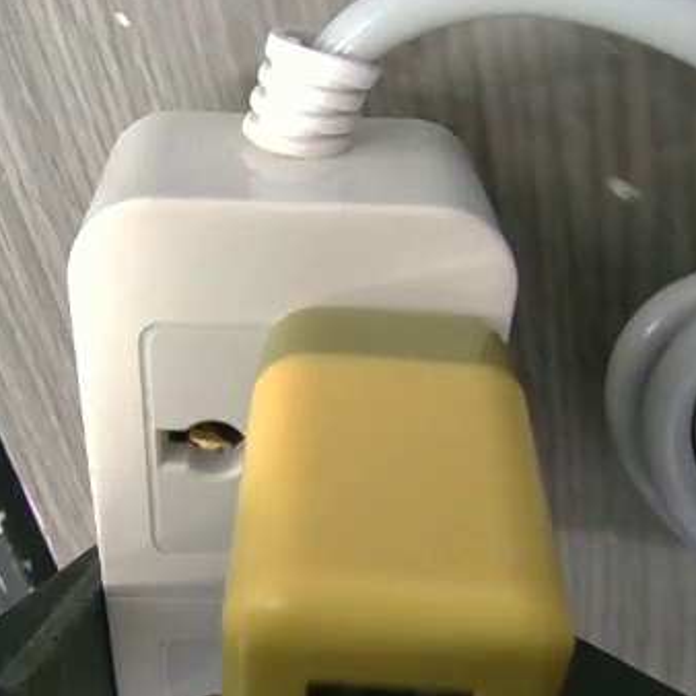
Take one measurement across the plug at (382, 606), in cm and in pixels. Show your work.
Real size ~ 3.0 cm
Edges: (225, 597), (569, 617)
Size in the image = sqrt((569 - 225)**2 + (617 - 597)**2) = 345 px
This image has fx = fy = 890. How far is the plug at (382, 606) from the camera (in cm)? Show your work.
Depth = focal length * real size / size in the image = 890 * 3.0 / 345 = 7.7 cm
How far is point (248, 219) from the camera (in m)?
0.093
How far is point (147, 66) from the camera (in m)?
0.136
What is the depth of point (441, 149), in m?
0.105
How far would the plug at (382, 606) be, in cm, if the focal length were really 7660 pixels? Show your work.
Depth = focal length * real size / size in the image = 7660 * 3.0 / 345 = 66.6 cm
